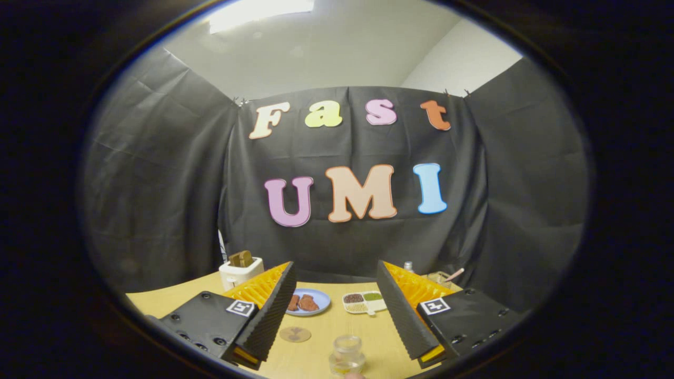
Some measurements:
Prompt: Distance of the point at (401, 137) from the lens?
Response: 85.5cm

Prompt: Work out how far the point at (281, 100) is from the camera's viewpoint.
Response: 101.5cm

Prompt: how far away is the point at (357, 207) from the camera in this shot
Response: 84.8cm

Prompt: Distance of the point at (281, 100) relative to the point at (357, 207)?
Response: 100.9cm

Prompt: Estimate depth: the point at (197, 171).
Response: 78.1cm

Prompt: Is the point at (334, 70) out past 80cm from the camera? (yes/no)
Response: yes

